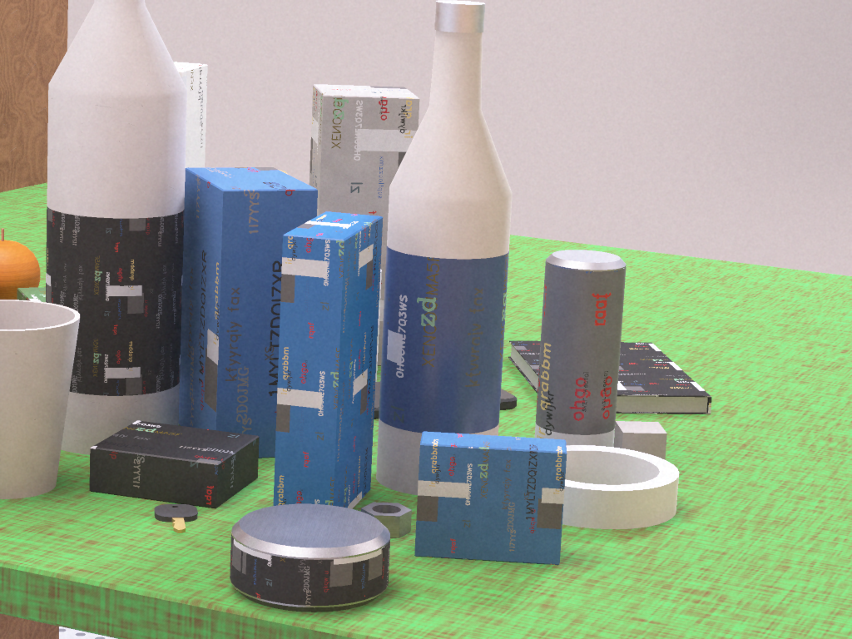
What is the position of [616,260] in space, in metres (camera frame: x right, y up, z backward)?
(0.125, 0.038, -1.425)

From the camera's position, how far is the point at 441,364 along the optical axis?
132.9 centimetres

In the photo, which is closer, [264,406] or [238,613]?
[238,613]

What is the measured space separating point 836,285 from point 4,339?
3.438 feet

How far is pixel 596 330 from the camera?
142.0 centimetres

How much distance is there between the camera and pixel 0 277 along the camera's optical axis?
1774 millimetres

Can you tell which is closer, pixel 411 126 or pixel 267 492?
pixel 267 492

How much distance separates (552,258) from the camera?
142.9cm

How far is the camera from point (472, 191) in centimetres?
131.1

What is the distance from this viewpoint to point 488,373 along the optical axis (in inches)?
52.92

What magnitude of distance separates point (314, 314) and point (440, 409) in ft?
0.425

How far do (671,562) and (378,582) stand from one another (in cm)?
18.9

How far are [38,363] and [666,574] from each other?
38.5 centimetres

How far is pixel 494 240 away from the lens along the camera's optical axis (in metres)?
1.325

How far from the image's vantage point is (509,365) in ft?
5.583

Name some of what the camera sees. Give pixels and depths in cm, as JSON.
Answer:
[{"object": "key", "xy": [176, 515], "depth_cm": 127.4}, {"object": "nut", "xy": [391, 517], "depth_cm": 125.9}]

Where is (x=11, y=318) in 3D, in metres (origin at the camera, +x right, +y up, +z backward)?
(-0.256, 0.001, -1.346)

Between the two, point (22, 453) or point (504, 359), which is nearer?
point (22, 453)
